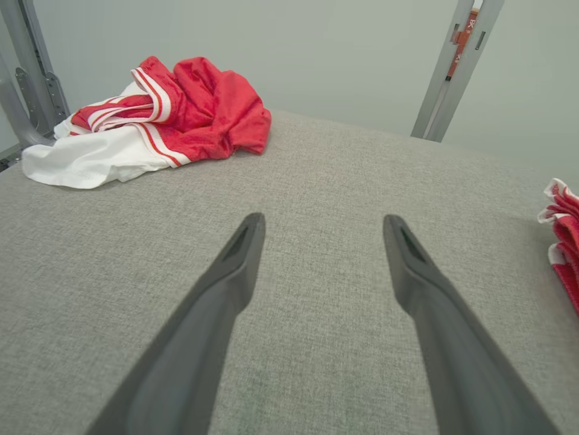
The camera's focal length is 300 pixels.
| the spot at pixel column 118, row 71 range from camera | 78.4 cm. |
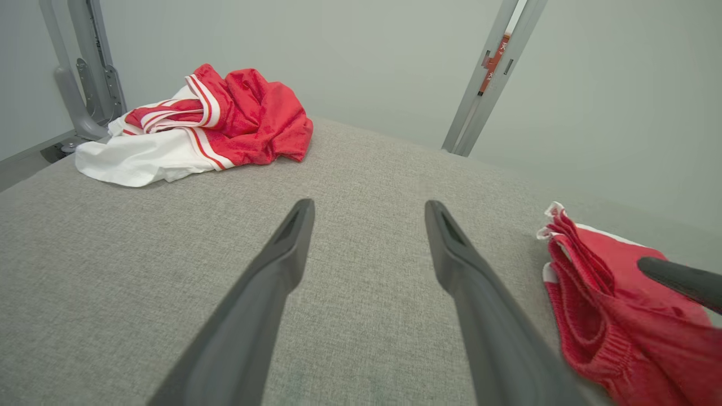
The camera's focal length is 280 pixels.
| the spot at pixel column 527, row 69 range from camera | 62.7 cm. |
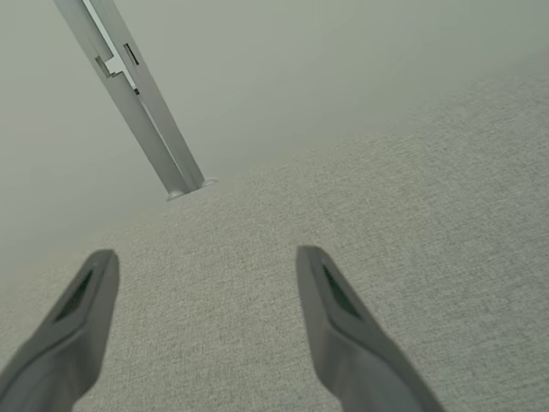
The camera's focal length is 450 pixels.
| the spot at pixel column 548, row 63 range from camera | 43.4 cm. |
